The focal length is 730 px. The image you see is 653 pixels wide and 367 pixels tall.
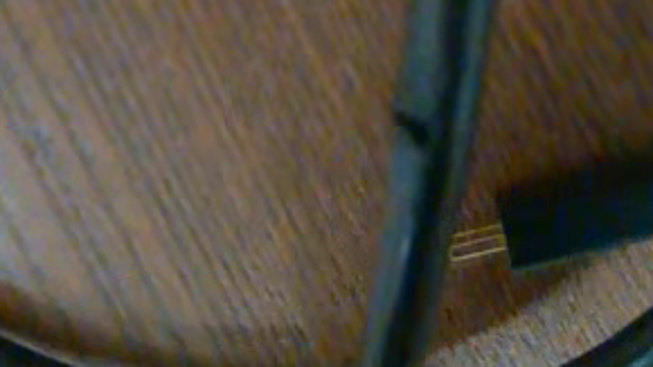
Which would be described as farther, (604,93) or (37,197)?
(37,197)

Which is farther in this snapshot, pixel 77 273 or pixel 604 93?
pixel 77 273

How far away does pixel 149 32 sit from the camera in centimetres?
9.7

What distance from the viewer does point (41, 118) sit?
10.4 cm

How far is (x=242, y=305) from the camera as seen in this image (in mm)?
104

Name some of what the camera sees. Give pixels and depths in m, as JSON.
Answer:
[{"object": "small plug", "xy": [593, 217], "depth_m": 0.086}]

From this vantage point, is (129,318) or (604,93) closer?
(604,93)

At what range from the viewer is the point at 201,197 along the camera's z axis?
0.101 meters

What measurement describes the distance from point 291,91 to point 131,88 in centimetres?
2.2

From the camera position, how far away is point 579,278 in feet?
0.303

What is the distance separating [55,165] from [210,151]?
2.3 cm

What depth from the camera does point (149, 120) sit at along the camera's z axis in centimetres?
10.0

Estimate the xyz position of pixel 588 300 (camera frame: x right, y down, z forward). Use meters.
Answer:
(0.034, 0.015, 0.093)

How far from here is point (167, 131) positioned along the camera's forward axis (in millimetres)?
100

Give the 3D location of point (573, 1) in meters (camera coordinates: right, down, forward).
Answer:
(0.029, -0.021, 0.085)

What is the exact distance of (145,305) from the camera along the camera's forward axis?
10.8cm
